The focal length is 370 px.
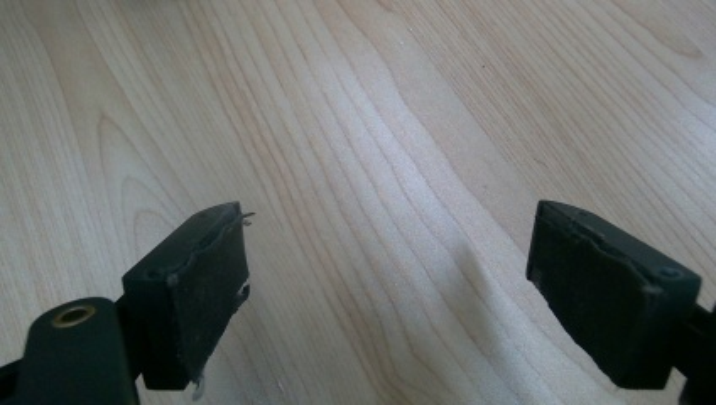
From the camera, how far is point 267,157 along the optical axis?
146mm

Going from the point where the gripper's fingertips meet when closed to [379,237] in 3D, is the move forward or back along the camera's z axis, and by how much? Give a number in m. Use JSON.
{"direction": "forward", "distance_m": 0.025}

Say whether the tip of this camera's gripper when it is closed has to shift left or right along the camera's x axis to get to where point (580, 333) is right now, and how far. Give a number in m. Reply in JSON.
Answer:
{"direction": "right", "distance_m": 0.039}

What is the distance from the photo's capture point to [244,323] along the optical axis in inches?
5.16

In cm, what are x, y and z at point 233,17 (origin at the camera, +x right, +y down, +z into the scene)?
(-5.5, -8.3, 16.3)

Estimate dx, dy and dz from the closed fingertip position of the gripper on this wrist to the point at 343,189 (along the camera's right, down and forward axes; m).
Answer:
(-0.014, -0.011, 0.030)

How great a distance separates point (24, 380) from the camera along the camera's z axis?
50 millimetres

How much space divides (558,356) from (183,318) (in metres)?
0.12

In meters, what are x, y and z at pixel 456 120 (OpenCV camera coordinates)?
(0.040, -0.033, 0.149)

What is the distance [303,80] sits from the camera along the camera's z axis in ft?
0.51

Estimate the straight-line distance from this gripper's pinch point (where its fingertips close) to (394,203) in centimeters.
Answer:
3.0

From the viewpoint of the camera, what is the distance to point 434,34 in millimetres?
159

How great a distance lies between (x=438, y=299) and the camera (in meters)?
0.13

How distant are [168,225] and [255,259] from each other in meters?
0.04

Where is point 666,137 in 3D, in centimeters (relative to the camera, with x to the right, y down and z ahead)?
(12.3, -2.6, 14.5)

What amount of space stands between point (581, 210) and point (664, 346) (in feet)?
0.10

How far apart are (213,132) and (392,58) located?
0.08 meters

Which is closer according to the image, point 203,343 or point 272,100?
point 203,343

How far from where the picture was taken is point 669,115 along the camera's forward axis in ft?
0.48

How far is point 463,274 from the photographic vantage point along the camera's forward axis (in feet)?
0.44

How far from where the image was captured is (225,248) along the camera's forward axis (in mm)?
82

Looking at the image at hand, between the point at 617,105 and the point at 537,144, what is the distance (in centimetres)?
3.8

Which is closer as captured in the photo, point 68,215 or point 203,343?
point 203,343

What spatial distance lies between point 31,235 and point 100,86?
6.6cm
